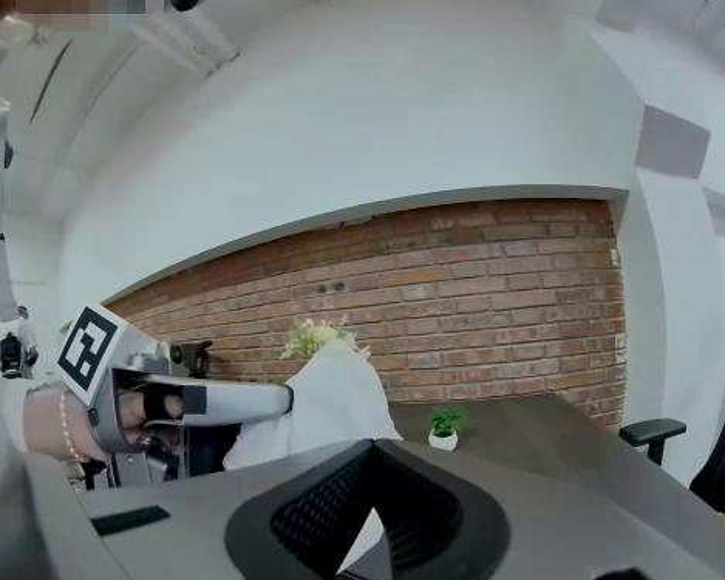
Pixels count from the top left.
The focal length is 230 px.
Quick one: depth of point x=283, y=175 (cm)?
81.1cm
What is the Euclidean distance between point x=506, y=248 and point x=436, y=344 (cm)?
40.4cm
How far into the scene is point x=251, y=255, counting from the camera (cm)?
97.8cm
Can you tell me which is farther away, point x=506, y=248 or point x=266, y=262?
Point x=266, y=262
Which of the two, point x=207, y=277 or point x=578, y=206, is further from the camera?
Point x=207, y=277
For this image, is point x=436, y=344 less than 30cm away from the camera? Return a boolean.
False
